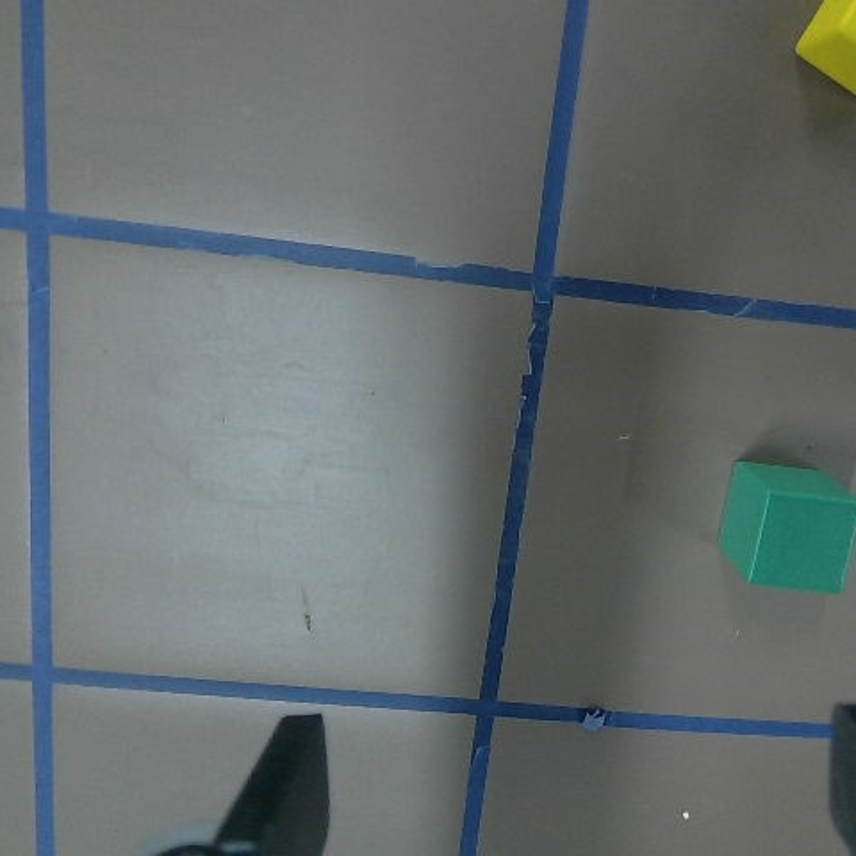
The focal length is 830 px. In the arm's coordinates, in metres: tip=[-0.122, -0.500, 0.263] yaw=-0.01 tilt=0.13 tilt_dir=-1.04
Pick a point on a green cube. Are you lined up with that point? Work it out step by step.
Green cube: at (790, 525)
Going straight down, the gripper lands at: (500, 428)
Error right in the image: about 0.135 m
Error up in the image: about -0.042 m
Image right, in the arm's axes = (cos(yaw), sin(yaw)) = (cos(-0.01), sin(-0.01)) = (1.000, -0.010)
Image up, in the arm's axes = (-sin(yaw), cos(yaw)) = (0.010, 1.000)
Move = error right * image right + error up * image up = 0.135 * (1.000, -0.010) + (-0.042) * (0.010, 1.000) = (0.135, -0.043) m
Goal = tip + move = (-0.122, -0.500) + (0.135, -0.043) = (0.013, -0.543) m
Distance to move = sqrt(0.135^2 + (-0.043)^2) = 0.142 m
Lined up (within 0.02 m)? 0.142 >= 0.02, so no
